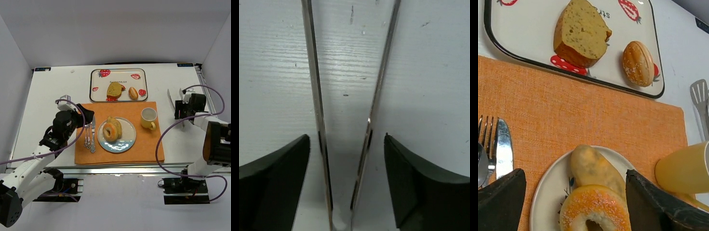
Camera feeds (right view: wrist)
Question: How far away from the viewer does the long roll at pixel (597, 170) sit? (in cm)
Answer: 30.8 centimetres.

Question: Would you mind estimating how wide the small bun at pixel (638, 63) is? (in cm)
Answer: 5.3 centimetres.

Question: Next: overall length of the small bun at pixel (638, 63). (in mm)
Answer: 83 millimetres.

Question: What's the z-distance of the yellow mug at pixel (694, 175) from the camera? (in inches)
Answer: 14.5 inches.

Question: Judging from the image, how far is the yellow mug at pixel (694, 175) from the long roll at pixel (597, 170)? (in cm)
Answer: 16.2 centimetres.

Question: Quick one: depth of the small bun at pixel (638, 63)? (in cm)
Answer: 42.4 centimetres.

